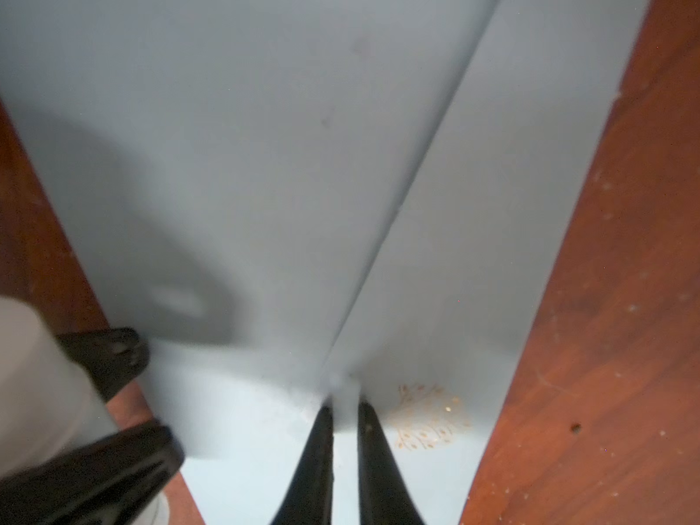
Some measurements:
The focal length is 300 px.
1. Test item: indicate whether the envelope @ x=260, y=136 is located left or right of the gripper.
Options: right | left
left
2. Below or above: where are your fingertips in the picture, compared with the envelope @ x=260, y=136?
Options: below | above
below
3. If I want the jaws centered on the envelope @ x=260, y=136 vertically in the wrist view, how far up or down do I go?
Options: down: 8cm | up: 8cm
up: 8cm
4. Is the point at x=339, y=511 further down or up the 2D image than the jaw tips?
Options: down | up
down
